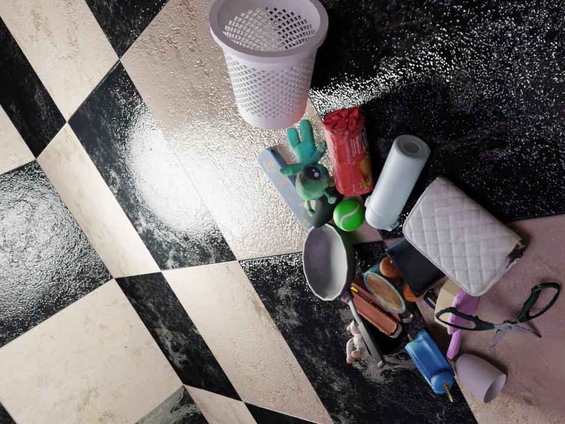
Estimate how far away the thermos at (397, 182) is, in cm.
99.3
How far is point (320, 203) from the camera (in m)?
1.125
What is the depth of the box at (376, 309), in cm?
120.6
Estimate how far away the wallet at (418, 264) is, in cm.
103.2
